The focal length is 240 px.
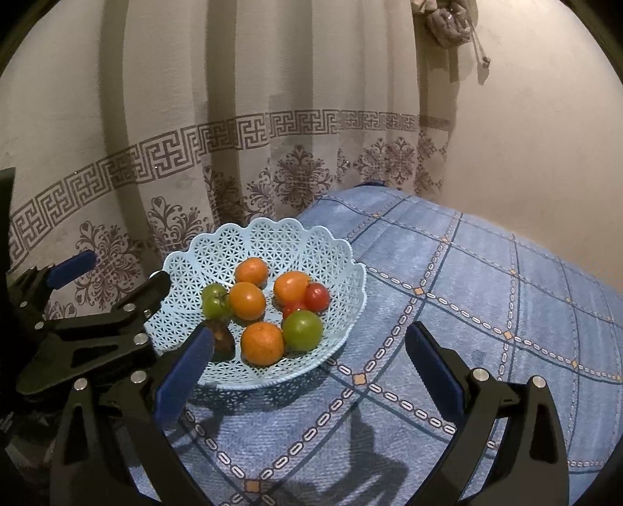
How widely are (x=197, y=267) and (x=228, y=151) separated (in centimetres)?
17.9

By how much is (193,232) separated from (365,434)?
0.285 m

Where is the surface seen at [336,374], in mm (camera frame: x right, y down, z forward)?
(23, 101, 190)

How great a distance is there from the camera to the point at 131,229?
0.278m

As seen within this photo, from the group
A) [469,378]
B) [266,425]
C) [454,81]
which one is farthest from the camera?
[454,81]

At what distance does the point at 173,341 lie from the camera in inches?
7.33

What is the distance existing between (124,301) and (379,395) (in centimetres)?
19.5

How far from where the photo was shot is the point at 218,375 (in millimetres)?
167

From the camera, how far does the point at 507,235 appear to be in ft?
1.173

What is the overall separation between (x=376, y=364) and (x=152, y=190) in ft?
0.977

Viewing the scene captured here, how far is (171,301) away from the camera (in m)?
0.224

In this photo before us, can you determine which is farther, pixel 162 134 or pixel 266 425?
pixel 162 134

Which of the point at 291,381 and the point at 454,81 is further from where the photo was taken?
the point at 454,81

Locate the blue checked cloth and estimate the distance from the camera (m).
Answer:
(487, 296), 0.240 m

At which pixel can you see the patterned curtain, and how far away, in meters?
(234, 156), 0.311 meters

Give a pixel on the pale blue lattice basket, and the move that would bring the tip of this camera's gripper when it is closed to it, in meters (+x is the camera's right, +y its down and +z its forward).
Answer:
(296, 241), offset (-0.017, -0.055, 0.163)

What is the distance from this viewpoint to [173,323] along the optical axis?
208mm

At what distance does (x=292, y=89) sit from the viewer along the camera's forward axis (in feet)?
1.173

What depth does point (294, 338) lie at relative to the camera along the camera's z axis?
18.2 centimetres

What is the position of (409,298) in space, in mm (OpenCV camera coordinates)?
(114, 46, 253)
